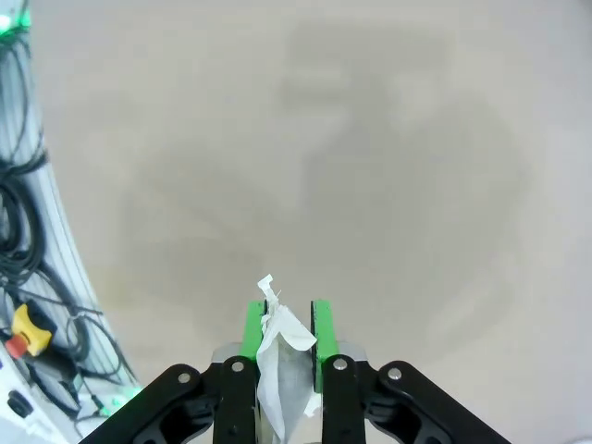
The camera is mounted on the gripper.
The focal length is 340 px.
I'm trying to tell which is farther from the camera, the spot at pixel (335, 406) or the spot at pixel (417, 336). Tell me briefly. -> The spot at pixel (417, 336) is farther.
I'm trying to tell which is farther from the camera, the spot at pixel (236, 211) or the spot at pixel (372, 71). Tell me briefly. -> The spot at pixel (236, 211) is farther.
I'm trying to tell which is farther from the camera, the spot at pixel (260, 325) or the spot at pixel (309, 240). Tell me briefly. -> The spot at pixel (309, 240) is farther.
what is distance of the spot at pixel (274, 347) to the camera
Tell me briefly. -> About 11.6 centimetres from the camera.
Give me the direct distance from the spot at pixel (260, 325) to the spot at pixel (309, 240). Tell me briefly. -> About 7.7 centimetres, straight-line.
